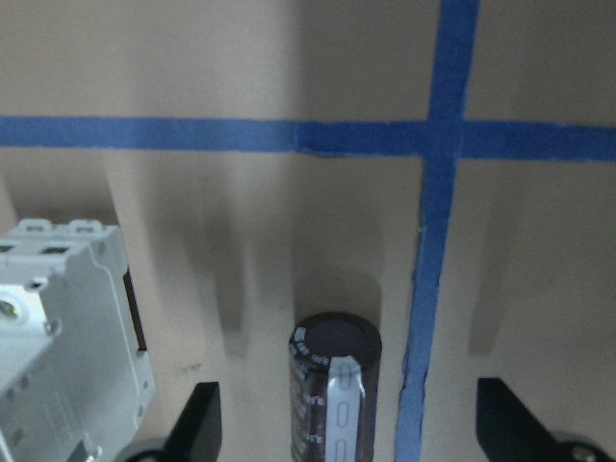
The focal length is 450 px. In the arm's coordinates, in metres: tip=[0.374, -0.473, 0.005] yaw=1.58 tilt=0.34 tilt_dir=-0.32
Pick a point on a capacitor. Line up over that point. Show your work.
Capacitor: at (334, 346)
Where the gripper would land: (345, 392)
Gap right in the picture: about -0.003 m
Gap up in the picture: about 0.029 m
Picture right, in the arm's axes = (cos(yaw), sin(yaw)) = (cos(1.58), sin(1.58)) = (-0.009, 1.000)
Picture up, in the arm's axes = (-sin(yaw), cos(yaw)) = (-1.000, -0.009)
Move = gap right * picture right + gap up * picture up = -0.003 * (-0.009, 1.000) + 0.029 * (-1.000, -0.009) = (-0.029, -0.003) m
Target = tip + move = (0.374, -0.473) + (-0.029, -0.003) = (0.345, -0.476) m
Length of the move = sqrt((-0.029)^2 + (-0.003)^2) = 0.029 m
Already lined up (within 0.02 m)? 0.029 >= 0.02, so no
